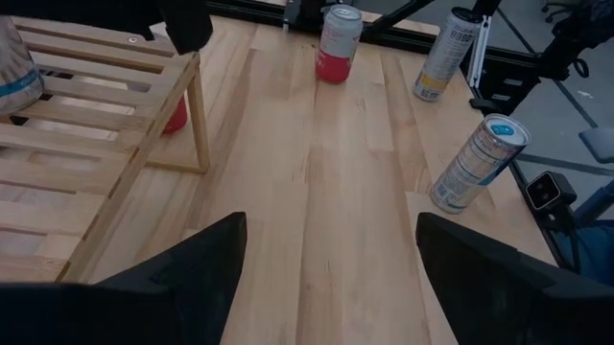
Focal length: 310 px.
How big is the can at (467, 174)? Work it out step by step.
Actual size ≈ 14.2 cm
Opposite edges: (439, 207), (515, 121)
Size in pixels = √((515 - 439)² + (207 - 121)²) = 115 px
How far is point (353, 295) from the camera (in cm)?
33.4
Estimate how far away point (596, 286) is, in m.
0.061
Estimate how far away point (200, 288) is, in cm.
7.0
